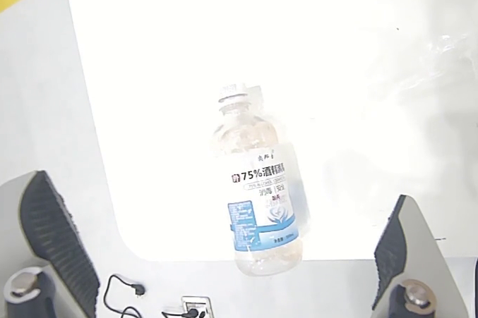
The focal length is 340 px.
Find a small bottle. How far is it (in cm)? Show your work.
Pixel: (261, 216)
Edge pixels: (238, 84), (272, 273)
Apparent size = sqrt((272 - 238)^2 + (273 - 84)^2) = 192 px
True size ≈ 17.6 cm
Depth = focal length * true size / apparent size = 340 * 17.6 / 192 = 31.2 cm
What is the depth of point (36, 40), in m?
1.287
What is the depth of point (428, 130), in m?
0.286
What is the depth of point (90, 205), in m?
1.307
